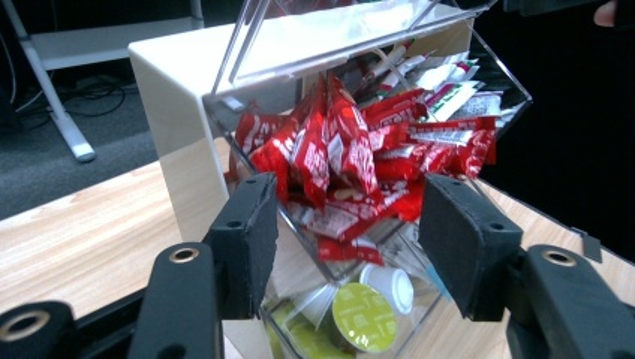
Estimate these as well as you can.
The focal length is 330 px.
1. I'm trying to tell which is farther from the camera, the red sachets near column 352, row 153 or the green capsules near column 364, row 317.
the green capsules
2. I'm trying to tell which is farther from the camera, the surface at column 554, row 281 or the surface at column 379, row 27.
the surface at column 379, row 27
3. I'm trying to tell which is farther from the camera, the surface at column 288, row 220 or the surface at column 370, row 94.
the surface at column 370, row 94
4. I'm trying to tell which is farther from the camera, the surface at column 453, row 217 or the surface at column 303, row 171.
the surface at column 303, row 171
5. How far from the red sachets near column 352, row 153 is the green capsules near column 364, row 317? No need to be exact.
~6 inches
